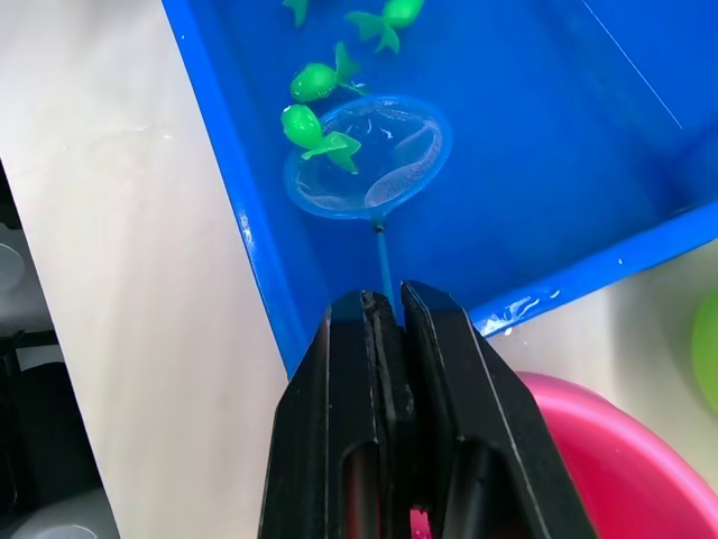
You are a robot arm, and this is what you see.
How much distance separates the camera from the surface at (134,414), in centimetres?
21.5 cm
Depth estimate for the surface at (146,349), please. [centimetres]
22.2 cm
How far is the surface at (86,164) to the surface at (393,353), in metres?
0.261 m
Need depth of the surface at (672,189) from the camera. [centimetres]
18.7 cm
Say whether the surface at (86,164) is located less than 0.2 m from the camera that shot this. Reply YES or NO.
NO
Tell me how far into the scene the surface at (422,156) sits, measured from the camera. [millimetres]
181 mm
